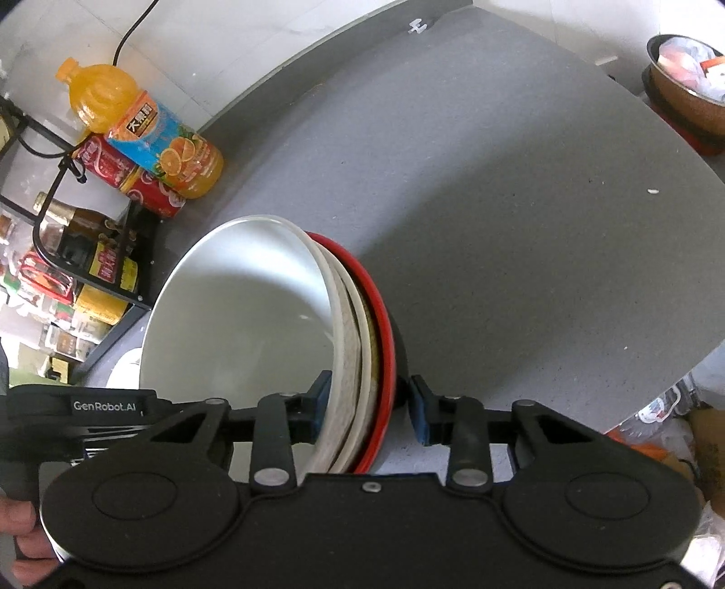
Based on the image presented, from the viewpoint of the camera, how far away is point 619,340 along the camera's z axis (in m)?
0.156

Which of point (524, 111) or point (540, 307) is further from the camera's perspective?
point (524, 111)

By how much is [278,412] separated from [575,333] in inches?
6.64

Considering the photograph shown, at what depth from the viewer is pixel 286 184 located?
1.072ft

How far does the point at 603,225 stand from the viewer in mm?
180

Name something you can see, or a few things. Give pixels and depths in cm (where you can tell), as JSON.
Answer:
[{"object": "top white bowl", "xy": [245, 317], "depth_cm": 19.4}, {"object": "black wire rack", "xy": [38, 235]}, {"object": "metal bowl", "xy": [689, 86]}, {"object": "red can", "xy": [124, 173], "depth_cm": 34.3}, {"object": "orange juice bottle", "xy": [145, 127], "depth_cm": 28.9}]

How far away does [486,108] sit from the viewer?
0.251 metres

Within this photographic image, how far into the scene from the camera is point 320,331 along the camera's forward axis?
18.6 cm

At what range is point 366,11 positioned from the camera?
0.328 meters

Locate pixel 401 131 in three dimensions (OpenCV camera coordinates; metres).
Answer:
(0.028, -0.155, 0.283)

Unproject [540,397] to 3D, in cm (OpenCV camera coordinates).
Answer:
(9.5, 5.5, 16.8)

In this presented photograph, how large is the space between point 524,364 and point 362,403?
11.5 cm

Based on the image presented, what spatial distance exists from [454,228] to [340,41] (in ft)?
1.081

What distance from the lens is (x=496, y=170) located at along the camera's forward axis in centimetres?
22.9

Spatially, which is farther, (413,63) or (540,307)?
(413,63)

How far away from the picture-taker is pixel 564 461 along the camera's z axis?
2.18 inches

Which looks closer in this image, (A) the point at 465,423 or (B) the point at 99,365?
(A) the point at 465,423

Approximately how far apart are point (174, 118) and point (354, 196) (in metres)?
0.273
